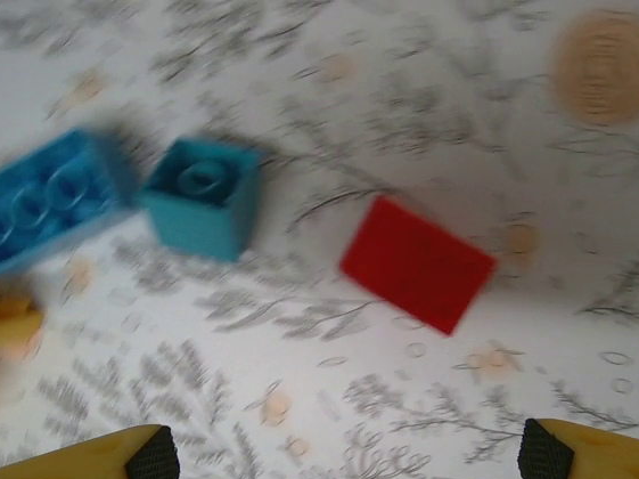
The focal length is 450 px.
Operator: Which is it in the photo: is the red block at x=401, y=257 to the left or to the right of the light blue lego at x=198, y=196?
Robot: right
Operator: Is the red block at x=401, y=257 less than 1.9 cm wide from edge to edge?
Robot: no
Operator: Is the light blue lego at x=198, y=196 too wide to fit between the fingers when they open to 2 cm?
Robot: yes
